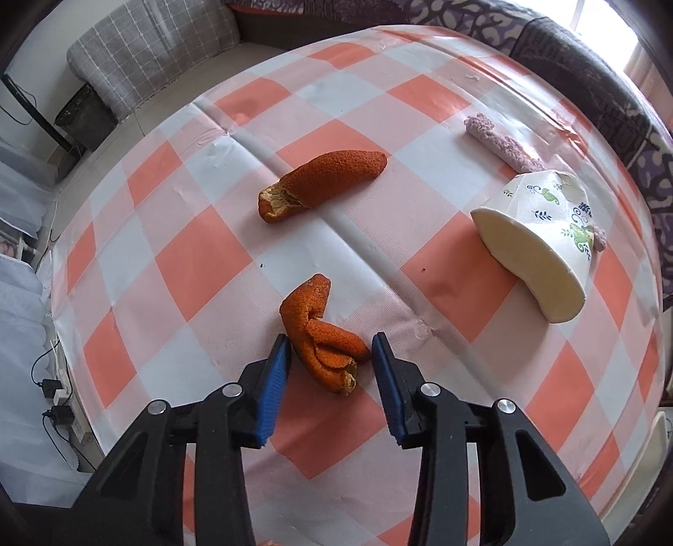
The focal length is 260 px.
Q: Of the spot at pixel (335, 426) and the spot at pixel (308, 157), which one is farther from the camera?
(A) the spot at pixel (335, 426)
(B) the spot at pixel (308, 157)
A: B
Q: 7 cm — is the spot at pixel (383, 466) closer than that to the camera?
(A) Yes
(B) No
A: B
Q: Which sits further from the lens, the spot at pixel (468, 182) or the spot at pixel (293, 456)?
(A) the spot at pixel (468, 182)
(B) the spot at pixel (293, 456)
A: A
